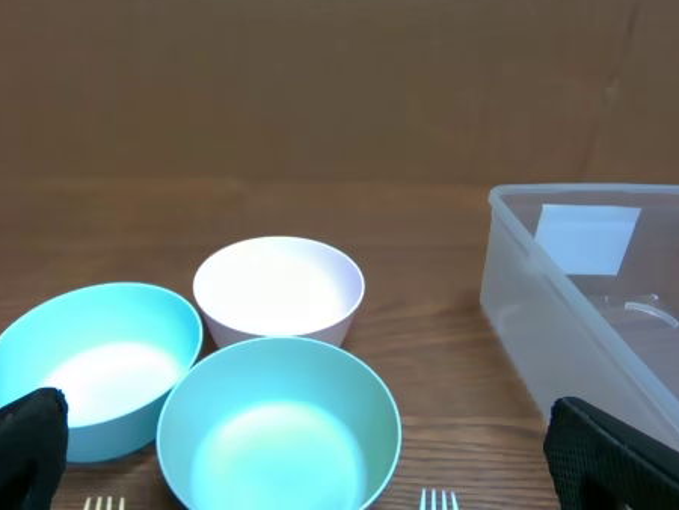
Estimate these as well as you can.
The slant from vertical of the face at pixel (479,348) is 90°.
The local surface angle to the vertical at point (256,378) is 18°.
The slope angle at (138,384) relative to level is 1°.
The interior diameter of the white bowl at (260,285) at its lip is 0.11 m.
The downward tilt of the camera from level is 32°.
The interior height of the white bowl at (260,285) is 0.05 m.
